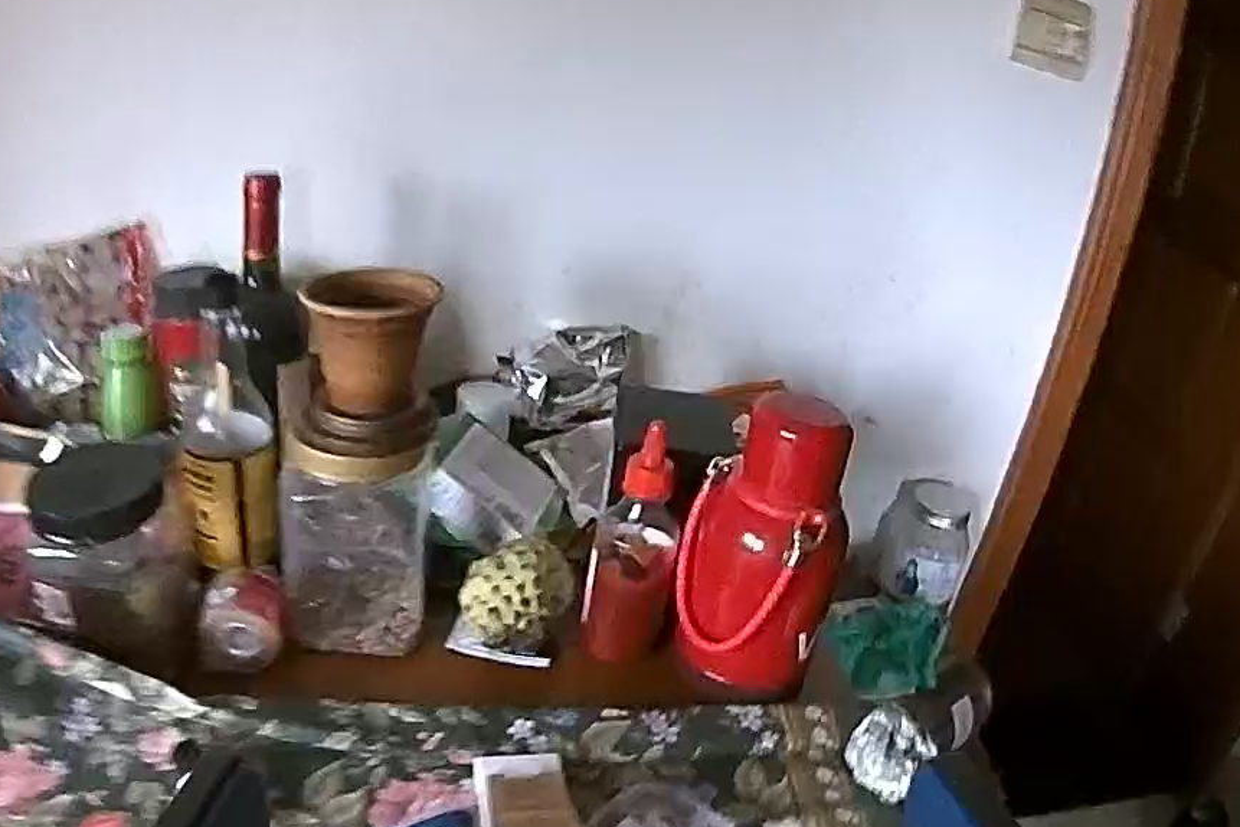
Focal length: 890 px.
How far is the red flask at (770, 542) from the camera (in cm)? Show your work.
Actual size ≈ 10.2 cm
Endpoints: (688, 515), (840, 566)
Size in pixels = sqrt((840 - 688)^2 + (566 - 515)^2) = 160 px
Distance from the camera = focal length * actual size / size in pixels = 890 * 10.2 / 160 = 56.7 cm
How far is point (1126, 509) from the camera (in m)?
1.608
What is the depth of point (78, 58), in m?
0.598
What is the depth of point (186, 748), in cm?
46.2
